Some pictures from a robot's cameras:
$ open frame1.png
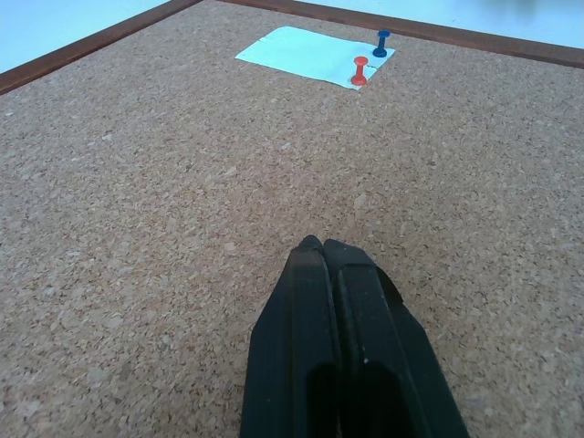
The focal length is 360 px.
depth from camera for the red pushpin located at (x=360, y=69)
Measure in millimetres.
175mm
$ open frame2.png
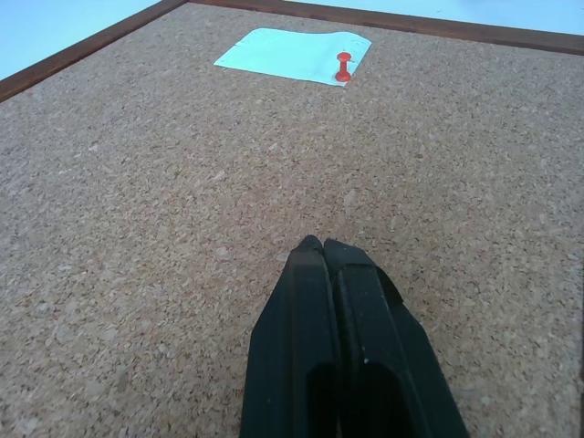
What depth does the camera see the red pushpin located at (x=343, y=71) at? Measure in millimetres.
178mm
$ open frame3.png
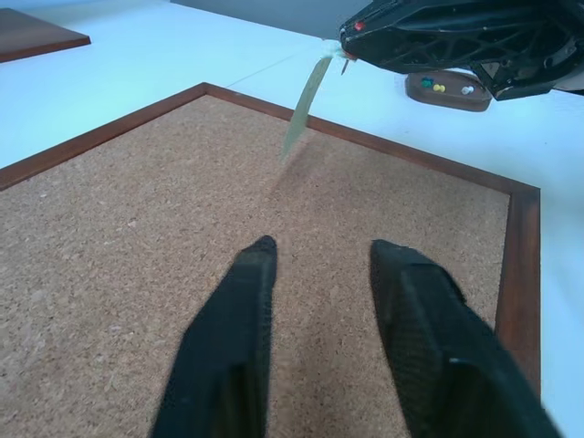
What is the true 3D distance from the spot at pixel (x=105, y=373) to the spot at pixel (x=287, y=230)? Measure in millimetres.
106mm
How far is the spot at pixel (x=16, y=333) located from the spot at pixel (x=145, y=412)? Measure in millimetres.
62mm
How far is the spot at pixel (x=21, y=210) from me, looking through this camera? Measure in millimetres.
188mm
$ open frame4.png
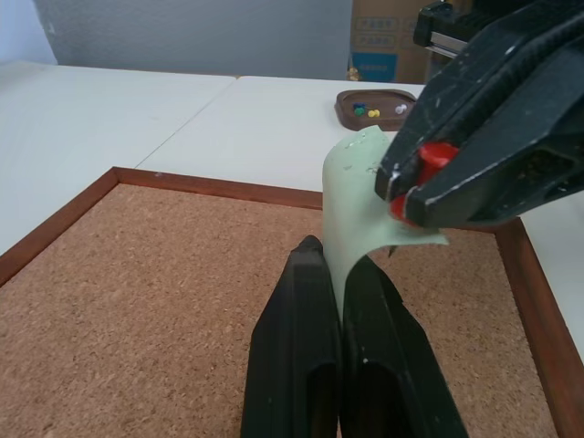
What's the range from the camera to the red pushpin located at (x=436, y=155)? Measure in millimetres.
59mm
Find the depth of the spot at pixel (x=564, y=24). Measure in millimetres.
64mm
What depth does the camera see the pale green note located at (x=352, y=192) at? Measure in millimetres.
85mm
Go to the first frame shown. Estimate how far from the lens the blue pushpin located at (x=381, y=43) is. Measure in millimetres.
194mm
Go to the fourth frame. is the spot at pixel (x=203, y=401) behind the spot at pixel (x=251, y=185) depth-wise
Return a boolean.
false
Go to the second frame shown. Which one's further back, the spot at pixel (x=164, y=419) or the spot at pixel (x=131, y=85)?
the spot at pixel (x=131, y=85)
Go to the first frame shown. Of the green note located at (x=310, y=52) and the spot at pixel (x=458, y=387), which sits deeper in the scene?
the green note located at (x=310, y=52)
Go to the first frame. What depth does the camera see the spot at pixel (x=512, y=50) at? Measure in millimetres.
195mm
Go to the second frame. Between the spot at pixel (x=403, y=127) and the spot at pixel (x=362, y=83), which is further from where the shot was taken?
the spot at pixel (x=362, y=83)
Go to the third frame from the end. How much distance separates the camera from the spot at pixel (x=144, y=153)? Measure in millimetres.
147mm
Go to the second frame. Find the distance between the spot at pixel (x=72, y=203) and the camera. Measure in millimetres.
130mm
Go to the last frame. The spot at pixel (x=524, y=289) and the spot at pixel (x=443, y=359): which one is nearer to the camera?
the spot at pixel (x=443, y=359)
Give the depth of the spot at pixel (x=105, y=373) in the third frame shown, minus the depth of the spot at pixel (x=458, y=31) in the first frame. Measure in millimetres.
-84mm
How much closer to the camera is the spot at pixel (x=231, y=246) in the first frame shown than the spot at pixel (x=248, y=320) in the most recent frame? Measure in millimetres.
55mm
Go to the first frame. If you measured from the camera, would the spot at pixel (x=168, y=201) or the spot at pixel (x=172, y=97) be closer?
the spot at pixel (x=168, y=201)
